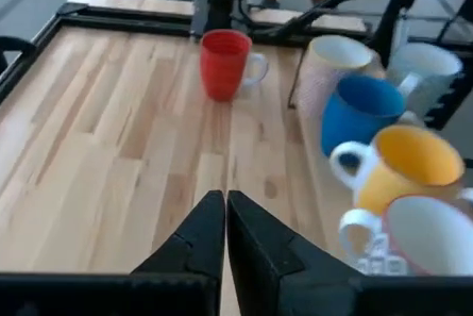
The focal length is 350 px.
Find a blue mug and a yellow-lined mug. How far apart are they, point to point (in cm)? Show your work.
Blue mug: pixel (358, 116), depth ≈ 39.9 cm
Yellow-lined mug: pixel (410, 161), depth ≈ 37.2 cm
Offset in the image plane ≈ 6.8 cm
Depth offset = 39.9 − 37.2 = 2.7 cm
Distance = √(offset in the image plane² + depth offset²) = √(6.8² + 2.7²) = 7.3 cm
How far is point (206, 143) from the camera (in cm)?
56.3
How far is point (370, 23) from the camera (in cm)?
84.5
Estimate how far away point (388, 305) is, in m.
0.036
